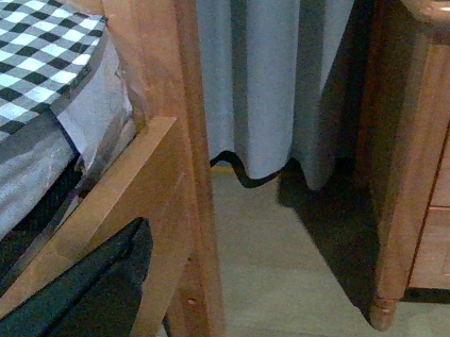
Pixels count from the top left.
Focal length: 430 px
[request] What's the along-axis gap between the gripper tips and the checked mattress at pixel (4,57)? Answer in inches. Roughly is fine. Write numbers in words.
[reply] Seven inches
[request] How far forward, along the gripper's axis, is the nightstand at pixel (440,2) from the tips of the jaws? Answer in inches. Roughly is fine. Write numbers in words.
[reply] Twelve inches
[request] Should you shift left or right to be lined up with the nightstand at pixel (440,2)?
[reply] Right
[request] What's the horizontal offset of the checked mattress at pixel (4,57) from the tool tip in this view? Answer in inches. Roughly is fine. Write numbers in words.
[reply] Seven inches to the left
